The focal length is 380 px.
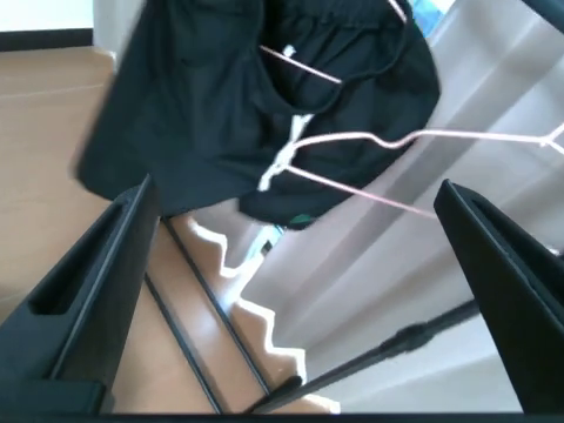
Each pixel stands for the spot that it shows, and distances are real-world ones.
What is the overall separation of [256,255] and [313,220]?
0.599 m

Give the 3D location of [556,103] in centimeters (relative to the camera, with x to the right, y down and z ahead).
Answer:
(35.7, -14.0, 50.2)

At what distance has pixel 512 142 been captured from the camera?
1.826 feet

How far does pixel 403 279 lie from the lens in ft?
2.874

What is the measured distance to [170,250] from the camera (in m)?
1.385

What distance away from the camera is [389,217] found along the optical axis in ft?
2.611

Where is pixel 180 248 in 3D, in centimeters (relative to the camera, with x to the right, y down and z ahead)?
(-37.3, 13.7, 140.4)

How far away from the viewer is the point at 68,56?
5.690ft

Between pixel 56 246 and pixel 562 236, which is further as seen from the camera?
pixel 56 246

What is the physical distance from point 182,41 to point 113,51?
5.183ft

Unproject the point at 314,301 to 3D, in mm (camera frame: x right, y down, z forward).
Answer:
(94, 257, 1092)

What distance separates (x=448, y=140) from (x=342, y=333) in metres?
0.725

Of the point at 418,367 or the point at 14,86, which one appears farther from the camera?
the point at 14,86

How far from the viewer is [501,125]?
0.558 m

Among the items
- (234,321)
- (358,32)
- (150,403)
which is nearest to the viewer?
(358,32)

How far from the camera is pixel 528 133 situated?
53.8cm

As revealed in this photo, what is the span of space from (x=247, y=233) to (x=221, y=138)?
789 millimetres

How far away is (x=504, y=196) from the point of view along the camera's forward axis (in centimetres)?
61.5

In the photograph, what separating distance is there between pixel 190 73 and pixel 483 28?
429mm

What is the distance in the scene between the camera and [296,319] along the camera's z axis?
1.203m

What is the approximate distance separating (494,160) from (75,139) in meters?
1.484

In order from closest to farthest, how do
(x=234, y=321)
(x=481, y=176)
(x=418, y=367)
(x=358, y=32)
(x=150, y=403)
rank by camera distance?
(x=358, y=32) < (x=481, y=176) < (x=418, y=367) < (x=150, y=403) < (x=234, y=321)
